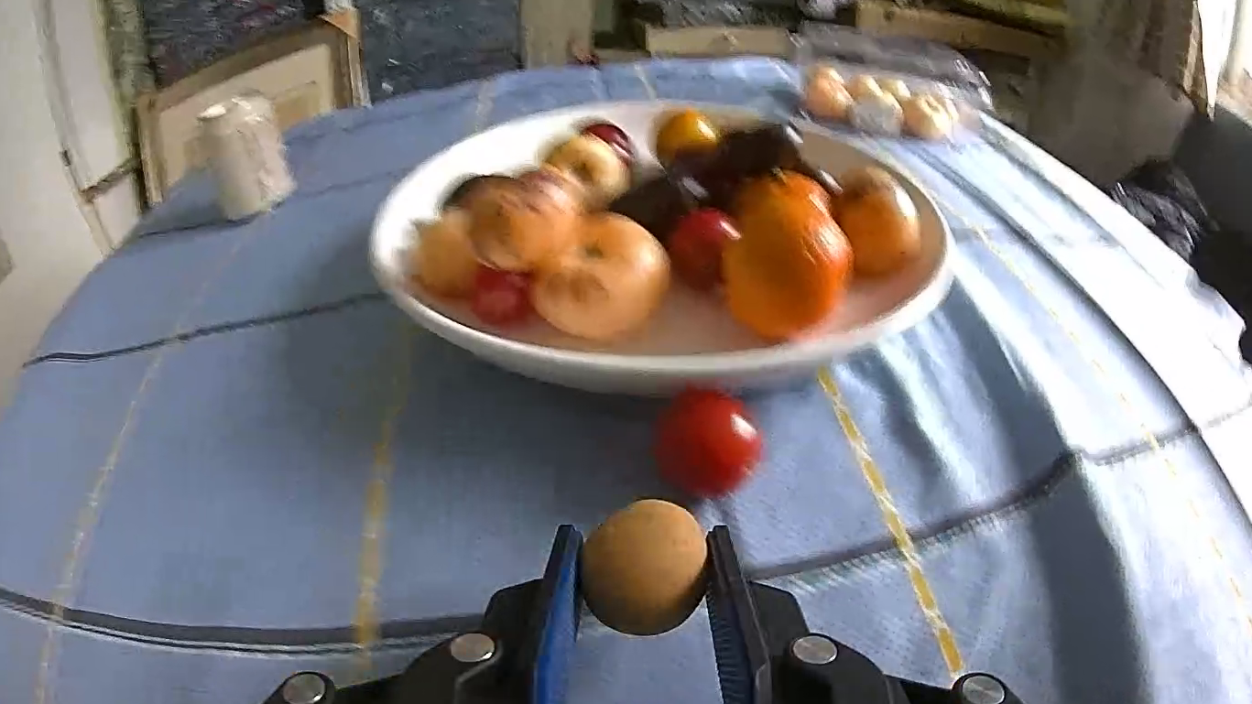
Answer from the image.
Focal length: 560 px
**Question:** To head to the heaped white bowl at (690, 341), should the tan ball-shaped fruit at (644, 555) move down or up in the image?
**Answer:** up

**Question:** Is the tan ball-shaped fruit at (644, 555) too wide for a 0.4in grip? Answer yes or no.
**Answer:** yes

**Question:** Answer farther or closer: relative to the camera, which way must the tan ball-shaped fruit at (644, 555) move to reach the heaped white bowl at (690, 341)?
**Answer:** farther

